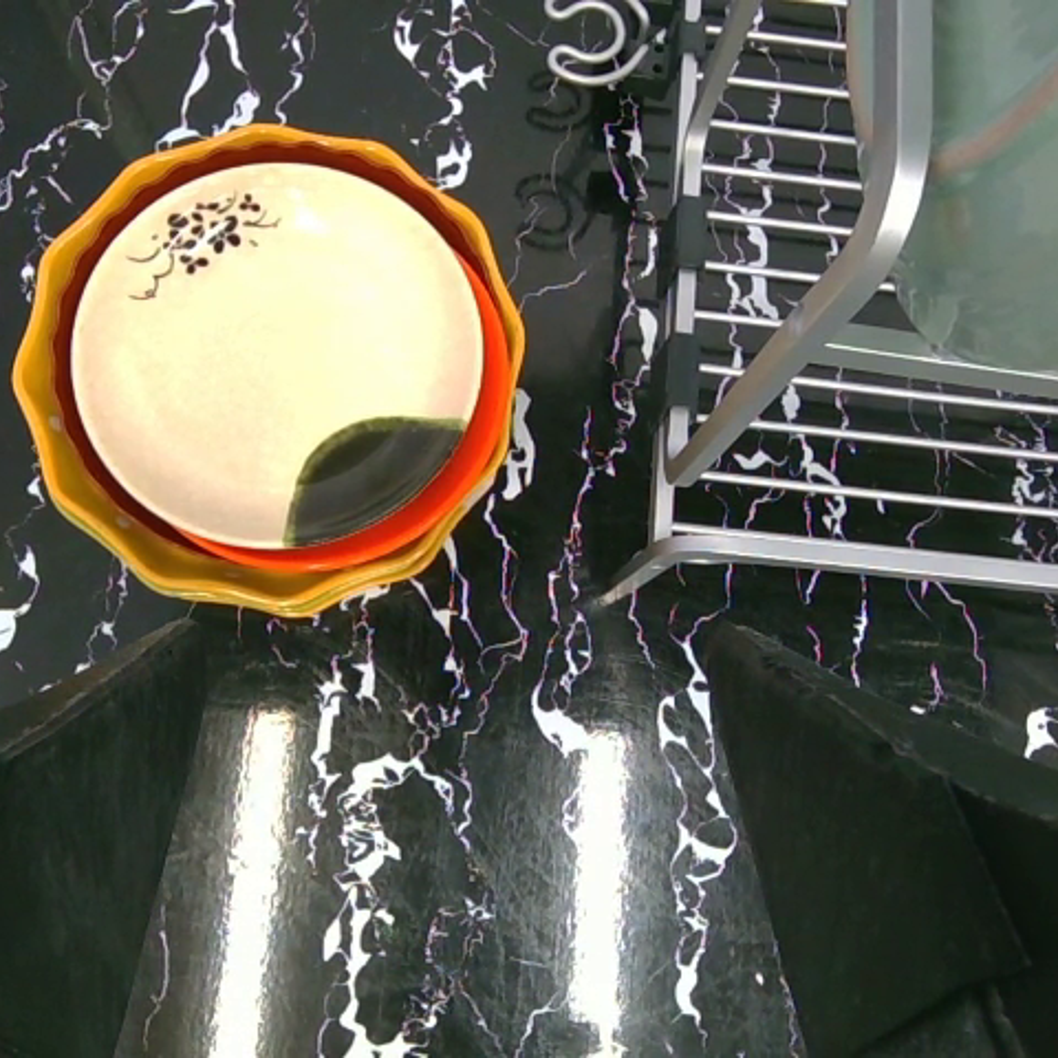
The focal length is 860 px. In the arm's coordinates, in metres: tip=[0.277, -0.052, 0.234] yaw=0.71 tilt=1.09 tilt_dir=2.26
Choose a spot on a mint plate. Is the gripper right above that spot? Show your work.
Mint plate: pixel (1045, 199)
Where the gripper would land: (440, 696)
Error right in the image ≈ 0.094 m
Error up in the image ≈ 0.072 m
Image right, in the arm's axes = (cos(yaw), sin(yaw)) = (cos(0.71), sin(0.71)) = (0.758, 0.652)
Image up, in the arm's axes = (-sin(yaw), cos(yaw)) = (-0.652, 0.758)
Move = error right × image right + error up × image up = 0.094 × (0.758, 0.652) + 0.072 × (-0.652, 0.758) = (0.024, 0.116) m
Target = tip + move = (0.277, -0.052) + (0.024, 0.116) = (0.301, 0.064) m
Length of the move = √(0.024² + 0.116²) = 0.118 m
Lined up (within 0.02 m)? 0.118 ≥ 0.02, so no
